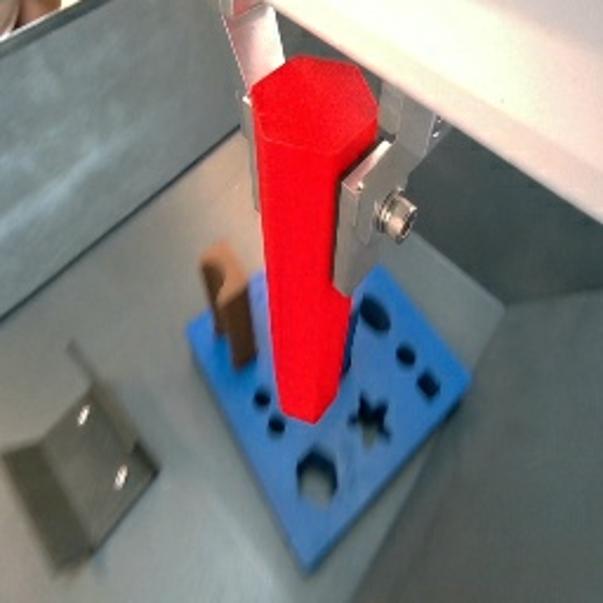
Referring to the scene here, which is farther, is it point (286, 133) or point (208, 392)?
point (208, 392)

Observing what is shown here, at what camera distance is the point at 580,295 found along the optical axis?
418 millimetres

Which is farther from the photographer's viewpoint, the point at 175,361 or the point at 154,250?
the point at 154,250

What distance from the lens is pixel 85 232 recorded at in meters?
0.525

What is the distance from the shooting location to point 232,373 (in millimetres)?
396

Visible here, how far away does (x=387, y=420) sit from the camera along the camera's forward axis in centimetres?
37.6

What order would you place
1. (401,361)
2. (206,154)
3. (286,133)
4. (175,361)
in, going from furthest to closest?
(206,154) > (175,361) > (401,361) > (286,133)

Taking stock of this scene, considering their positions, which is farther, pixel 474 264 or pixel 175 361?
pixel 474 264

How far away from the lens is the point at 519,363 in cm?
41.0

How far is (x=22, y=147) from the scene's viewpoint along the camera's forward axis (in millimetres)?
484

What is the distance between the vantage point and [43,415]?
16.75 inches

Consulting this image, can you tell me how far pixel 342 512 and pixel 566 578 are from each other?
0.168 meters

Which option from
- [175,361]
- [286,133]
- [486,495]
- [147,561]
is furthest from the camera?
[175,361]

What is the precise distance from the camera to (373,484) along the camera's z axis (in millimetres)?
349

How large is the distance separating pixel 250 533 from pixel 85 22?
56.4 centimetres

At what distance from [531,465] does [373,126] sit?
12.51 inches

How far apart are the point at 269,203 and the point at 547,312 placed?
443 millimetres

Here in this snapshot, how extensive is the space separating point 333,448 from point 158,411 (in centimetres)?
20.9

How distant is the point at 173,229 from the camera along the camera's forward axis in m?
0.547

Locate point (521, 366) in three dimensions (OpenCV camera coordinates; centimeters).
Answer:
(25.2, 5.4, 40.5)

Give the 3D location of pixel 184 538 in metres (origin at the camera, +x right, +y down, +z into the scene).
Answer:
(-0.112, 0.182, 0.373)

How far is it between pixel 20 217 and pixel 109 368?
0.663 ft

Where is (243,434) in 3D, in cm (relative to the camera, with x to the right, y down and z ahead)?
(-5.1, 10.0, 36.7)
